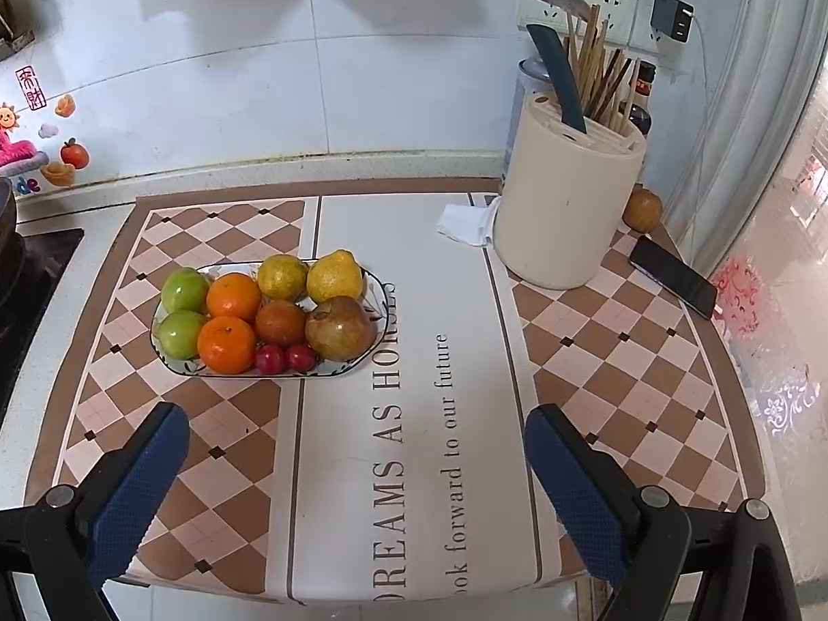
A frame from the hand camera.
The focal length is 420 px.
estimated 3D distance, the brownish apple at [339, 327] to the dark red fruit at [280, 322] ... 6.2 cm
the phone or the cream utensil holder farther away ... the phone
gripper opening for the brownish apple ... 6.3 cm
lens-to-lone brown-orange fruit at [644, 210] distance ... 52.6 cm
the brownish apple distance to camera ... 40.1 cm
